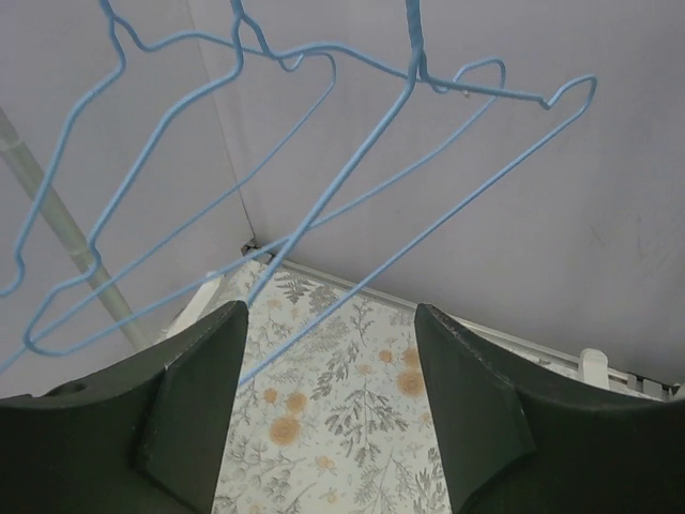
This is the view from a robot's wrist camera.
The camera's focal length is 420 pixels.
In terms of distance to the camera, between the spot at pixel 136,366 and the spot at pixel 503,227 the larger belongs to the spot at pixel 503,227.
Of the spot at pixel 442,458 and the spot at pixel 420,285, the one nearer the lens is the spot at pixel 442,458.
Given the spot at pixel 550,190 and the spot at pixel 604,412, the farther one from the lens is the spot at pixel 550,190.
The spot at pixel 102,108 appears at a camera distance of 48.7 cm.
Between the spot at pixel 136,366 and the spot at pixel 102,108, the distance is 50.4 cm.
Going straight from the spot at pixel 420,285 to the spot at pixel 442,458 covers 58.3 cm.
